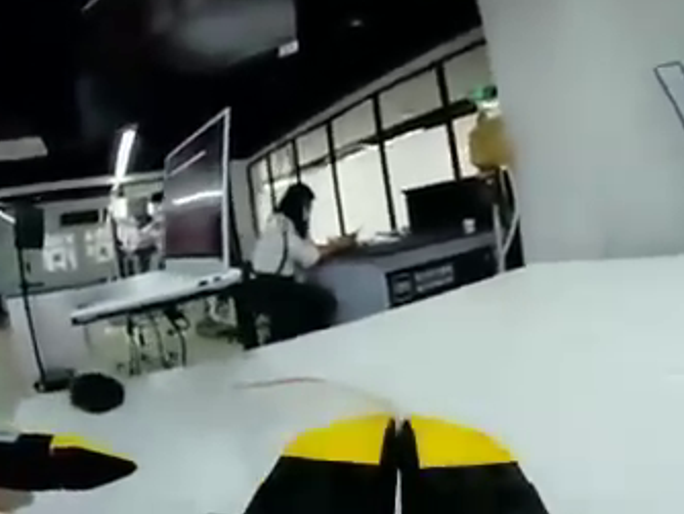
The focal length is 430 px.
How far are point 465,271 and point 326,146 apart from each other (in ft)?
11.14

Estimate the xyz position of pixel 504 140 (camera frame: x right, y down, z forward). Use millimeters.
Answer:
(1026, -733, 2530)

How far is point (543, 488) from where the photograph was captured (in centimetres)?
22.4

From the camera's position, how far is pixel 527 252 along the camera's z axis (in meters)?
2.77

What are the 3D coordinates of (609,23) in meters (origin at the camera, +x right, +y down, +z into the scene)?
(1.680, -1.469, 2.067)

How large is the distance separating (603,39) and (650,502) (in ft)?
9.44

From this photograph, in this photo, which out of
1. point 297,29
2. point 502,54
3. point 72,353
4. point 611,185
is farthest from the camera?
point 72,353

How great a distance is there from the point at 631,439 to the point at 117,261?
607.1 centimetres

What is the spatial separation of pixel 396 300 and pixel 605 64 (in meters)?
1.98

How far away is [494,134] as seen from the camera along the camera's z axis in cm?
253.0

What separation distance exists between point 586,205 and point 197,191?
2.49 meters

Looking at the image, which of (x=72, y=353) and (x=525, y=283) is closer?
(x=525, y=283)

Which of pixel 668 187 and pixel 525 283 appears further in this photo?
pixel 668 187

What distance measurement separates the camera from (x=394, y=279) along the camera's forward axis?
2397mm

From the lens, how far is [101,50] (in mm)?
757

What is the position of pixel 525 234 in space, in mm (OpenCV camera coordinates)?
(1246, -140, 2764)

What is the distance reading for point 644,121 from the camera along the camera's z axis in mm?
2049

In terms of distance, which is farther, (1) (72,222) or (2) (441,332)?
(1) (72,222)

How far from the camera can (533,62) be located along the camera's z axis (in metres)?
2.49

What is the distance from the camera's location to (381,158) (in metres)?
4.79

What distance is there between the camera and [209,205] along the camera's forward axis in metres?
0.66

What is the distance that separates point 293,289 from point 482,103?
2363mm

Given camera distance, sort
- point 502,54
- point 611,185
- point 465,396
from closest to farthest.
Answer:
point 465,396 → point 611,185 → point 502,54
